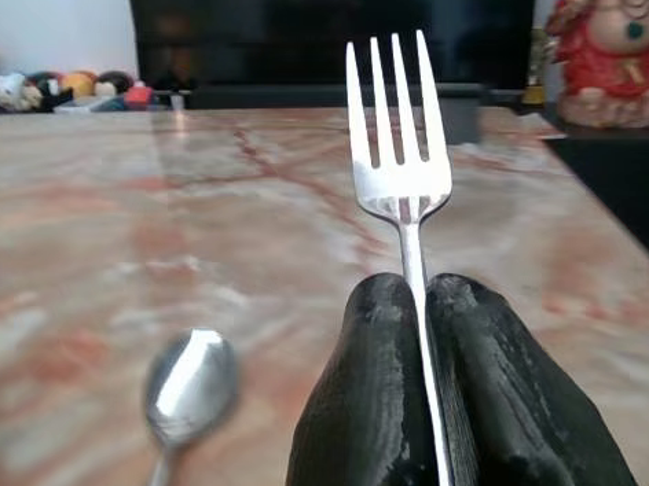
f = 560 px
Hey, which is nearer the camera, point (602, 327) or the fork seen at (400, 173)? The fork seen at (400, 173).
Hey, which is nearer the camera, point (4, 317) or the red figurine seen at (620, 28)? Point (4, 317).
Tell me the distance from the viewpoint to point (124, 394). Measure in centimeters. 25.7 centimeters.
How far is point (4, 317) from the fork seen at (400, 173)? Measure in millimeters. 284 millimeters.
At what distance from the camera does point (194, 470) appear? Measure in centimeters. 21.3 centimeters.
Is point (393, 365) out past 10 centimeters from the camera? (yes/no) No.
